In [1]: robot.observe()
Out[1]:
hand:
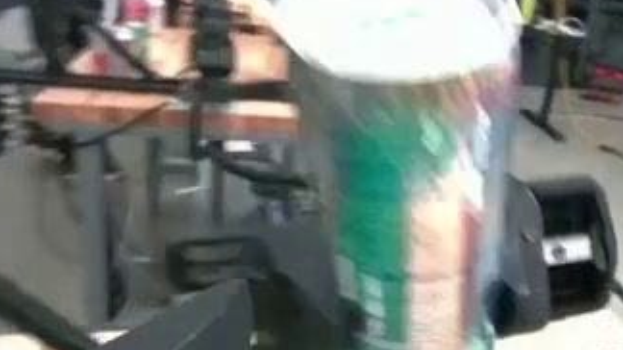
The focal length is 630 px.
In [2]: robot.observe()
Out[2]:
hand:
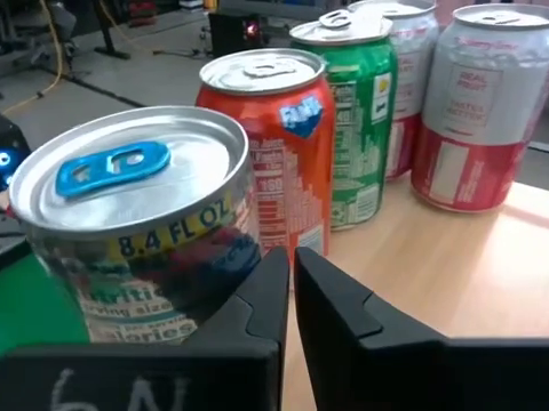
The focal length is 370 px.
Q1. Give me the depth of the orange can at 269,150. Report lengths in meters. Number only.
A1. 0.15

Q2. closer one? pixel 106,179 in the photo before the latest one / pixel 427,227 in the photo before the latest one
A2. pixel 427,227 in the photo before the latest one

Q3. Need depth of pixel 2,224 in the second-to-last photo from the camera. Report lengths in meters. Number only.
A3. 2.55

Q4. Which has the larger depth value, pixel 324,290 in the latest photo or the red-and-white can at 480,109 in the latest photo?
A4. red-and-white can at 480,109 in the latest photo

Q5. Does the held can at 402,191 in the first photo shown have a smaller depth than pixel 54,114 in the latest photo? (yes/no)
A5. yes

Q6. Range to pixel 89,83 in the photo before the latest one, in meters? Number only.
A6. 1.56

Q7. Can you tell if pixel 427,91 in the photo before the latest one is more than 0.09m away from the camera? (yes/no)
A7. yes

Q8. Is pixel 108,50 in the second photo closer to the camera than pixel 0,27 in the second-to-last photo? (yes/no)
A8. no

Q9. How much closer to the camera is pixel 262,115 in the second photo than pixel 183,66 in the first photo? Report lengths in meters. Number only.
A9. 1.53

